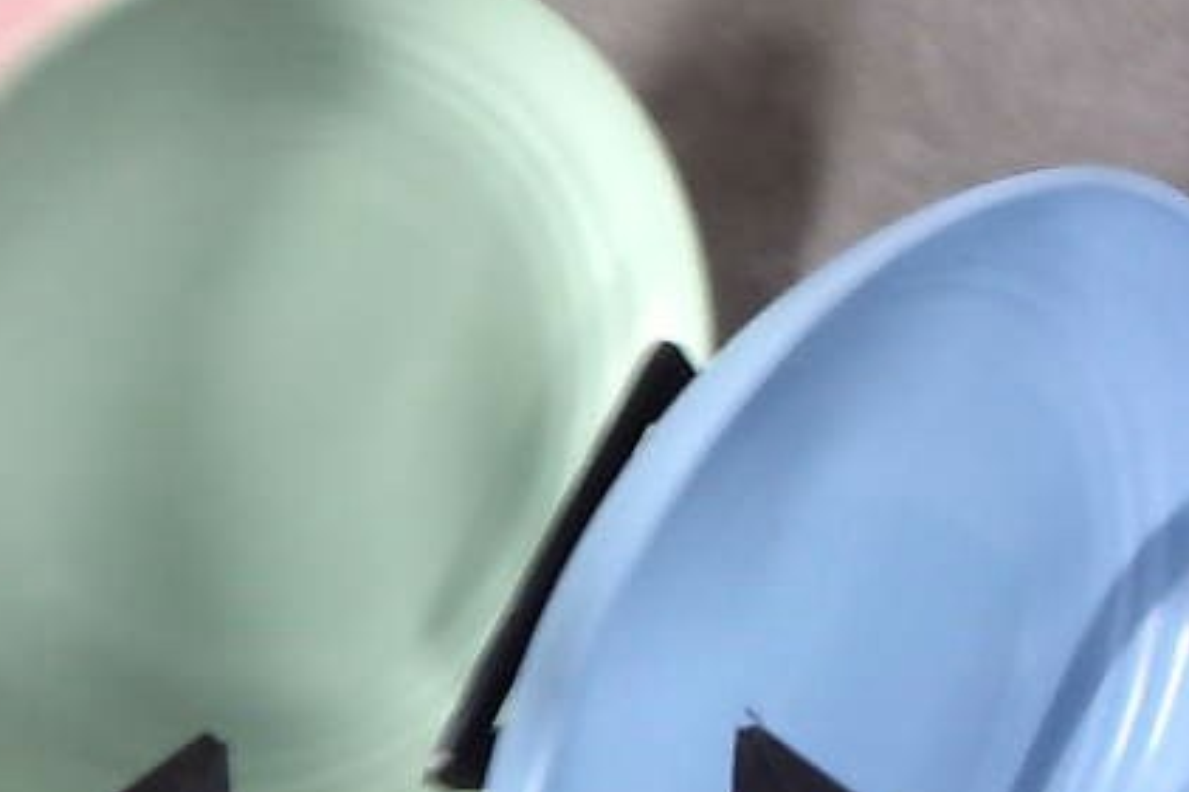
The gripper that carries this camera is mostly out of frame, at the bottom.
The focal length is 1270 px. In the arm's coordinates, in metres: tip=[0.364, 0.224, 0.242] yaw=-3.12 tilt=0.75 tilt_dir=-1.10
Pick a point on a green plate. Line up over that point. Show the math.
Green plate: pixel (226, 390)
Where the gripper would land: (543, 783)
Error right in the image ~ -0.094 m
Error up in the image ~ 0.084 m
Image right, in the arm's axes = (cos(yaw), sin(yaw)) = (cos(-3.12), sin(-3.12)) = (-1.000, -0.022)
Image up, in the arm's axes = (-sin(yaw), cos(yaw)) = (0.022, -1.000)
Move = error right * image right + error up * image up = -0.094 * (-1.000, -0.022) + 0.084 * (0.022, -1.000) = (0.096, -0.082) m
New position = tip + move = (0.364, 0.224) + (0.096, -0.082) = (0.460, 0.142) m
Length of the move = sqrt(0.096**2 + (-0.082)**2) = 0.126 m
Lined up to begin with (within 0.02 m)? 0.126 >= 0.02, so no
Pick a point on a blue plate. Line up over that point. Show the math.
Blue plate: pixel (900, 675)
Where the gripper would land: (543, 783)
Error right in the image ~ 0.034 m
Error up in the image ~ 0.023 m
Image right, in the arm's axes = (cos(yaw), sin(yaw)) = (cos(-3.12), sin(-3.12)) = (-1.000, -0.022)
Image up, in the arm's axes = (-sin(yaw), cos(yaw)) = (0.022, -1.000)
Move = error right * image right + error up * image up = 0.034 * (-1.000, -0.022) + 0.023 * (0.022, -1.000) = (-0.033, -0.024) m
New position = tip + move = (0.364, 0.224) + (-0.033, -0.024) = (0.331, 0.200) m
Length of the move = sqrt((-0.033)**2 + (-0.024)**2) = 0.041 m
Lined up to begin with (within 0.02 m)? 0.041 >= 0.02, so no
